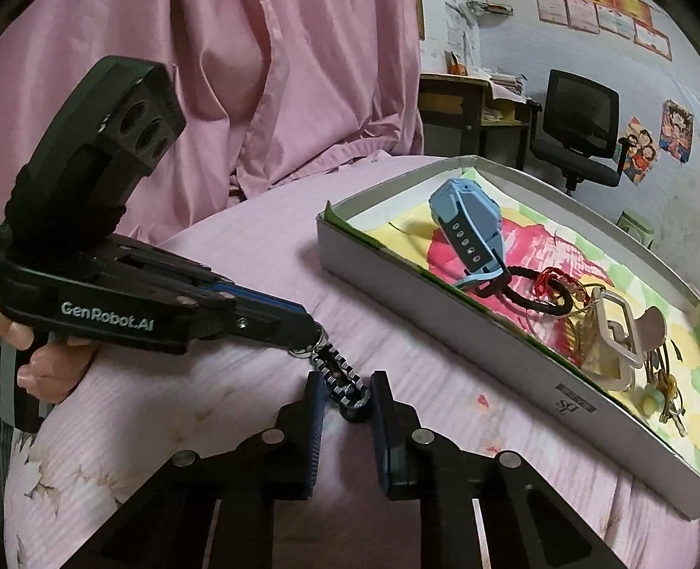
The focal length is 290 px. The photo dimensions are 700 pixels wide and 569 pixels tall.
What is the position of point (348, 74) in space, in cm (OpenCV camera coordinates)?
(-0.1, -56.2, 63.3)

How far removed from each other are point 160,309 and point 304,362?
0.07 m

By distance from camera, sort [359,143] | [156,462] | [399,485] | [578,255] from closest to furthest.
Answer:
1. [399,485]
2. [156,462]
3. [578,255]
4. [359,143]

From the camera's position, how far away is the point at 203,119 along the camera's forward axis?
419 mm

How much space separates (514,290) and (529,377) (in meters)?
0.07

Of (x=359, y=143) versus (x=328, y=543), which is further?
(x=359, y=143)

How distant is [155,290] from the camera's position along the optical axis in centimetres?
8.8

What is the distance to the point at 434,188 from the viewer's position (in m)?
0.27

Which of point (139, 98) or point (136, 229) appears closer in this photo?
point (139, 98)

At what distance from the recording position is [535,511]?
4.4 centimetres

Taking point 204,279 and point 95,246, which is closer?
point 95,246

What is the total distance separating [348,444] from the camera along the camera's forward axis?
103mm

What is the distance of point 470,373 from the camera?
0.13 metres

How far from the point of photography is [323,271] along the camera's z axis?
0.19m

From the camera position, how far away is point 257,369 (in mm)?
129

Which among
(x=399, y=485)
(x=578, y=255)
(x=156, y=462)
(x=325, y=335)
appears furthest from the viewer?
(x=578, y=255)

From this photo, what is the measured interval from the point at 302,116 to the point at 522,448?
0.74 metres

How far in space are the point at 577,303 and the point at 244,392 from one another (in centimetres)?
21.6

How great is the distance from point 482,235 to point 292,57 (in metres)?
0.67

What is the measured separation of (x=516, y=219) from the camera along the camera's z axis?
260 mm

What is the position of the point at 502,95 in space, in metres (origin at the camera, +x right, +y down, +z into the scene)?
(0.518, -0.653, 0.738)

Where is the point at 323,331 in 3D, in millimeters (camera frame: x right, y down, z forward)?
(-13, 24, 147)

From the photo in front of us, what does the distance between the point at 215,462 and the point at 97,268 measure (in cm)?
8.5
